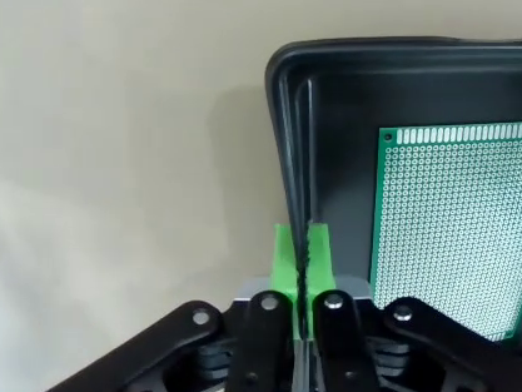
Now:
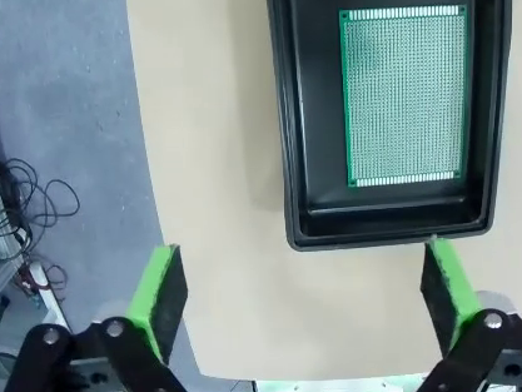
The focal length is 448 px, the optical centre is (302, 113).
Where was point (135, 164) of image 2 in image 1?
hidden
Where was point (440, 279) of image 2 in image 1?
on the gripper
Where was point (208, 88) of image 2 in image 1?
out of view
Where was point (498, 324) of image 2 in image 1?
on the gripper
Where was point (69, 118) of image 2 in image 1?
out of view
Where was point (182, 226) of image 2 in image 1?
out of view
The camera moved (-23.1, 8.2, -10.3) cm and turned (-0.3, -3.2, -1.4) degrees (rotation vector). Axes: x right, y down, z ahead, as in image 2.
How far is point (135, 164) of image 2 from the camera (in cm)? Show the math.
Match in image 1: hidden, so can't triangulate
Depth by eye ~ 127.5 cm
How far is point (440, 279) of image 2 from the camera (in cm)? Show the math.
Match in image 1: it moves with the camera, so can't triangulate
Depth by eye ~ 11.6 cm
